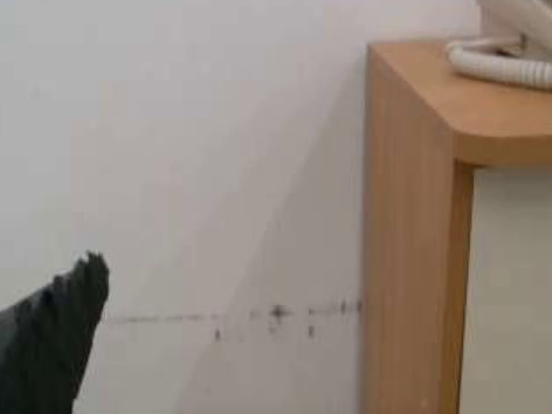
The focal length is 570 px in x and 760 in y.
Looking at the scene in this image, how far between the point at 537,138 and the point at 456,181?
46 mm

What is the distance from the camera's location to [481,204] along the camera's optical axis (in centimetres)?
32.9

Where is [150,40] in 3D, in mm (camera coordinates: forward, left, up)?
(629, 133, 131)

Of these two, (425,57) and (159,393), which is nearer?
(425,57)

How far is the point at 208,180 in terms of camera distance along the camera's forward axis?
2.184 ft

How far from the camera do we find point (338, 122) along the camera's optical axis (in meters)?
0.650

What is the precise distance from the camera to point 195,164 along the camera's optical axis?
66.1 cm

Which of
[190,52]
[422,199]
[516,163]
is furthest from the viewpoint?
[190,52]

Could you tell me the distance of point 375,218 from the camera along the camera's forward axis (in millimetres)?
597

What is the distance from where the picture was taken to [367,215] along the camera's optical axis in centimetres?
64.8

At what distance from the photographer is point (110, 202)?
0.670 m

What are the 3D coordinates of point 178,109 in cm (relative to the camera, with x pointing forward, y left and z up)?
(64.6, 10.7, 7.9)

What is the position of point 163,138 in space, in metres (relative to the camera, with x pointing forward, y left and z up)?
(0.653, 0.126, 0.056)

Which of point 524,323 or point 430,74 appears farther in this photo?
point 430,74

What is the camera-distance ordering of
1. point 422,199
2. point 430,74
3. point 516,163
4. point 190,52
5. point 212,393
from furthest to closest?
point 212,393 → point 190,52 → point 430,74 → point 422,199 → point 516,163

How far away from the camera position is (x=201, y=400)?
2.416 feet

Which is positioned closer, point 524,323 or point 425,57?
point 524,323

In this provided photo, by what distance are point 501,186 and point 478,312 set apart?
0.062 meters

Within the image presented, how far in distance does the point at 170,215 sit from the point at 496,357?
0.419m

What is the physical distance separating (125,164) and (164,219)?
64 mm

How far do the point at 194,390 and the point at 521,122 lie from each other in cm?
51.8

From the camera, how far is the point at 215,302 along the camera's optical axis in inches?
27.68

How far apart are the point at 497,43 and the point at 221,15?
0.283m
